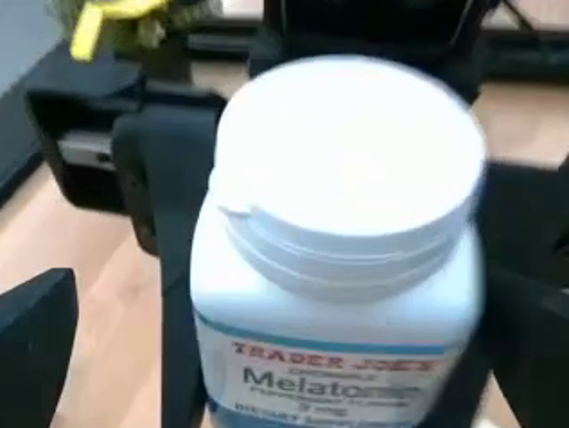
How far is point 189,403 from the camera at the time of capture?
0.120m

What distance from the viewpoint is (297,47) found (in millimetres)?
157

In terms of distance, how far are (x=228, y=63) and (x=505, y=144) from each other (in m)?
0.319

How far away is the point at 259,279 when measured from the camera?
9.0cm

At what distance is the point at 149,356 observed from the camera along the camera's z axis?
1.377ft

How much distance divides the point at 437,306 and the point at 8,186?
56.9 centimetres

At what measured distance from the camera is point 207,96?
5.88 inches

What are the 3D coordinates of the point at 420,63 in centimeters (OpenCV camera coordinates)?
(3.5, -3.9, 15.5)

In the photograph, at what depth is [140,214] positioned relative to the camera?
0.520 feet

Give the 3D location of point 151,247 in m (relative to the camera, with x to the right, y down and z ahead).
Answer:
(-0.040, 0.010, 0.170)

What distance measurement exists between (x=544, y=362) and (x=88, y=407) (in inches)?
14.66

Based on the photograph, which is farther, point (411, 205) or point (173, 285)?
point (173, 285)

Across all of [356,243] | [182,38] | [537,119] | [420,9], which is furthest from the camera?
[182,38]

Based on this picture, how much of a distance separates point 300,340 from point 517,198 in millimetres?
65

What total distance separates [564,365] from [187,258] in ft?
0.250

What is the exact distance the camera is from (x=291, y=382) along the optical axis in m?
0.104

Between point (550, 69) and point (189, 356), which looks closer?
point (189, 356)

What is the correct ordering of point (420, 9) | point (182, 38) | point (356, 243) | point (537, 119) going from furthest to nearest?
point (182, 38) > point (537, 119) > point (420, 9) > point (356, 243)

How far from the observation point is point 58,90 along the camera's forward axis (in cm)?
14.3

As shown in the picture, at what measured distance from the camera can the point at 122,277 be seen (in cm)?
47.6

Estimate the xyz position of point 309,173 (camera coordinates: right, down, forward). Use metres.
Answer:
(0.003, -0.006, 0.084)

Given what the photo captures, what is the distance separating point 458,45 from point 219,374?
0.102 m

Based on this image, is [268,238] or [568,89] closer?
[268,238]
